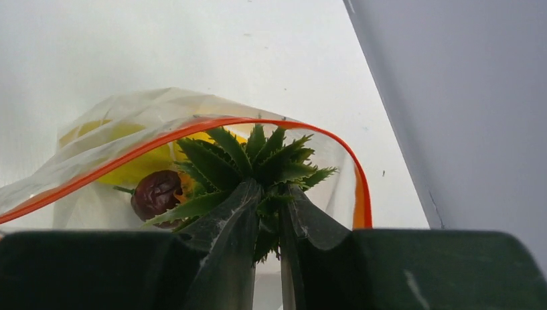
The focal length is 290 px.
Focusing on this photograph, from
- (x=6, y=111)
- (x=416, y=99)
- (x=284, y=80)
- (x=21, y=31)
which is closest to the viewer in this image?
(x=6, y=111)

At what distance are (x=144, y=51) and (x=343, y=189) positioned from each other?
0.335 m

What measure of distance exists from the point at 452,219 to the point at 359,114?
0.261 meters

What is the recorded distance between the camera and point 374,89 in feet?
1.882

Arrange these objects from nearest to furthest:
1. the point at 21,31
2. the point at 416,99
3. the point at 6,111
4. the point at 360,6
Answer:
the point at 6,111 < the point at 21,31 < the point at 416,99 < the point at 360,6

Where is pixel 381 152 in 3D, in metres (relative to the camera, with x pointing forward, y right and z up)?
(0.524, 0.197, 0.005)

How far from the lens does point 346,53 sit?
564 millimetres

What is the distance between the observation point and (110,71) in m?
0.332

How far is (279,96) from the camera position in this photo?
0.445m

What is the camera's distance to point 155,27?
1.242 ft

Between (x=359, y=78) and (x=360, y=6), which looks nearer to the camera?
(x=359, y=78)

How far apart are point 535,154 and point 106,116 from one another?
22.65 inches

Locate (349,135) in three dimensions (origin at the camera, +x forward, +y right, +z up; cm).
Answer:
(49.5, 13.0, 3.3)

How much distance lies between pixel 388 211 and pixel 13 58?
53.3 cm

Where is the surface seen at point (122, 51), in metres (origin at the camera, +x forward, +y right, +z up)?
(0.347, -0.183, 0.126)

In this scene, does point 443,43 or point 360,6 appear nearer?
point 443,43

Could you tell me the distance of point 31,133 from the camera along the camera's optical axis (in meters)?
0.277

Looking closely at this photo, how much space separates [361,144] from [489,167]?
208 mm

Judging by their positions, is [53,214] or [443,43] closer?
[53,214]

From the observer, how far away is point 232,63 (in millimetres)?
422

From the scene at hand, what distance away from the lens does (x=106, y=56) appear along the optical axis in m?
0.335

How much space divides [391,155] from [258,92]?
0.278 metres

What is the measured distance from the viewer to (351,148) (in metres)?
0.485
